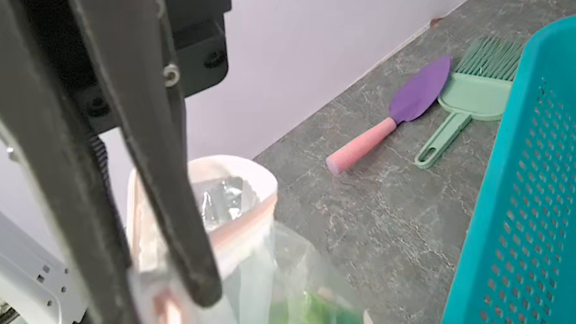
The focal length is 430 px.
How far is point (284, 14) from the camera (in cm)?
66.7
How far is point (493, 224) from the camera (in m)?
0.294
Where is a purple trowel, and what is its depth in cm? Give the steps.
Pixel: (418, 92)
Edges: (334, 174), (450, 64)
Span in the image = √((450 − 334)² + (174 − 64)²) = 160 px
Physical span ≈ 20.5 cm
Distance from the camera = focal length × physical span ÷ span in the image = 430 × 20.5 ÷ 160 = 55.1 cm
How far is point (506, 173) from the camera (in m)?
0.311
